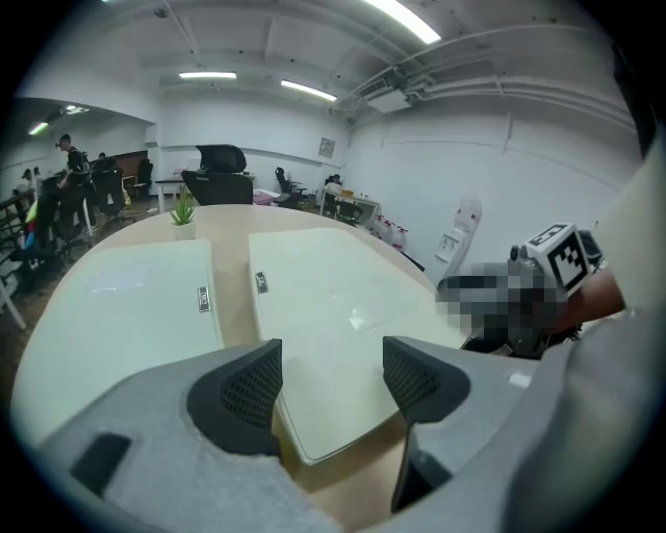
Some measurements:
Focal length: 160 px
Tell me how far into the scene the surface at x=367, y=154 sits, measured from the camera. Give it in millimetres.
approximately 3558 millimetres
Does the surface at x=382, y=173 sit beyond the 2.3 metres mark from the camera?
yes
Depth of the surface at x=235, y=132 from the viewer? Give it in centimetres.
approximately 311.4 centimetres
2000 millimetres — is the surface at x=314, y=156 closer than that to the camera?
no
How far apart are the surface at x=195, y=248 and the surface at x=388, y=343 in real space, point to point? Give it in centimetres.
approximately 27.2 centimetres
